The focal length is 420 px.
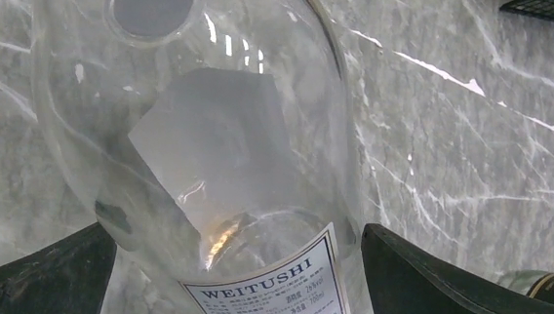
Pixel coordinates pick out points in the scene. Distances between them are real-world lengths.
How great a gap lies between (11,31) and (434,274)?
198 mm

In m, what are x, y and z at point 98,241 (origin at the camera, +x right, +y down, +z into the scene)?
(-0.057, 0.027, 0.129)

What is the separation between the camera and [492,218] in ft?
1.167

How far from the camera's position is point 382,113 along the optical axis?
298mm

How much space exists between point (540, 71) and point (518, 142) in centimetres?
7.3

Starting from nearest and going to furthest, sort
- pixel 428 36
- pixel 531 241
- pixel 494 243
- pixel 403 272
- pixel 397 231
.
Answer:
pixel 403 272 → pixel 397 231 → pixel 428 36 → pixel 494 243 → pixel 531 241

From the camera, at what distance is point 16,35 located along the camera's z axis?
0.187m

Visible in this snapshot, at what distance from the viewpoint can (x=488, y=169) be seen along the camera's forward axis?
13.95 inches

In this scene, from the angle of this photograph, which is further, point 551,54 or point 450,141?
point 551,54

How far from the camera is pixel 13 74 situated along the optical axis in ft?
0.608

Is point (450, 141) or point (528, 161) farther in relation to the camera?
point (528, 161)

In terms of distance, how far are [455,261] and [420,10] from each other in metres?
0.191

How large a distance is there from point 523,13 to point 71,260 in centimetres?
40.8

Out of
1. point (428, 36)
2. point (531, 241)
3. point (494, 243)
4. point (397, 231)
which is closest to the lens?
point (397, 231)

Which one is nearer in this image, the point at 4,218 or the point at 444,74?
the point at 4,218

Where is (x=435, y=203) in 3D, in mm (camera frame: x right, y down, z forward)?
(118, 35, 322)

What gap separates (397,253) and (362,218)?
0.566 ft

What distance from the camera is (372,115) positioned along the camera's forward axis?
11.53 inches

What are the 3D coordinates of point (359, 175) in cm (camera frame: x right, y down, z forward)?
(5.4, 1.2, 28.4)

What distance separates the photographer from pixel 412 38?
0.314 metres

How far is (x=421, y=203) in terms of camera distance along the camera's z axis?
31.5cm

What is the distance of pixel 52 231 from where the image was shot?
0.626ft
